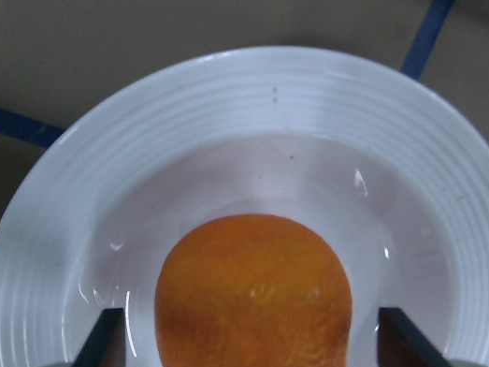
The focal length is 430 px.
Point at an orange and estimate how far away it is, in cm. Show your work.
Position in the image: (253, 303)
Edge pixels: (155, 301), (351, 301)
Apparent size = 351 - 155 = 196 px
Actual size ≈ 6.7 cm
Distance from the camera = focal length × actual size / apparent size = 430 × 6.7 / 196 = 14.7 cm
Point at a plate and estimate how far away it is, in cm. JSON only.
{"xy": [324, 139], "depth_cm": 16.7}
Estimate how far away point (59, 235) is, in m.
0.162
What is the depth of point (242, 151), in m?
0.168
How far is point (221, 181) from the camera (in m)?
0.176
